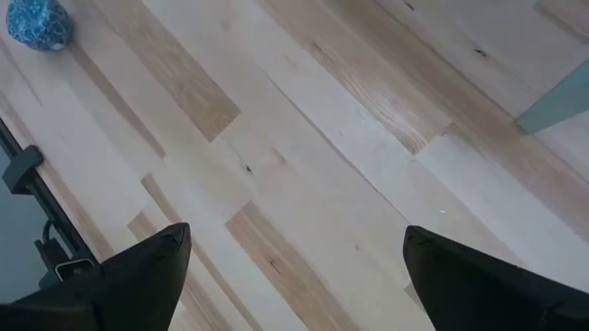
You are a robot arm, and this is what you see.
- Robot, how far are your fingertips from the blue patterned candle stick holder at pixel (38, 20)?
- Around 419 millimeters, I'd say.
